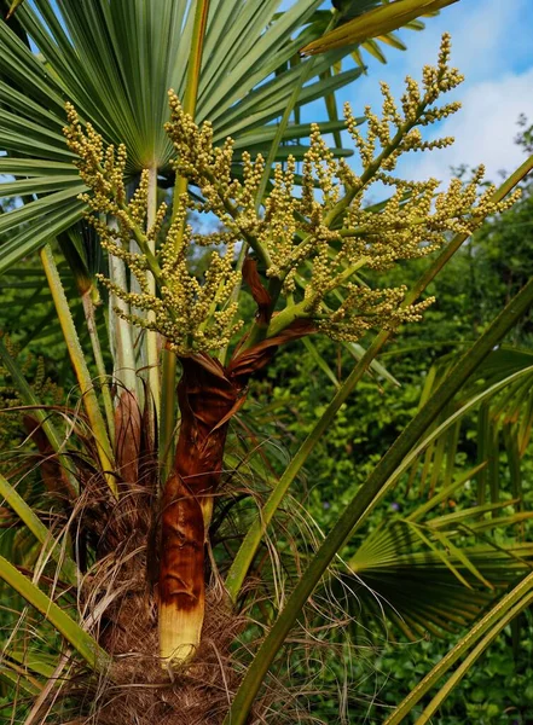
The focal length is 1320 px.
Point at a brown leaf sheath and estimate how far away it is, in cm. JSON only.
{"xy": [200, 483], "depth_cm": 115.1}
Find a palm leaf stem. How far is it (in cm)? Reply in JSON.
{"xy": [151, 289], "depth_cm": 133.6}
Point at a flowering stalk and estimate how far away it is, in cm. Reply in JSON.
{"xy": [270, 273], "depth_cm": 109.5}
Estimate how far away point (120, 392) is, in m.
1.325
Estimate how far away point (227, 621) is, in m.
1.201
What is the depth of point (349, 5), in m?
1.433
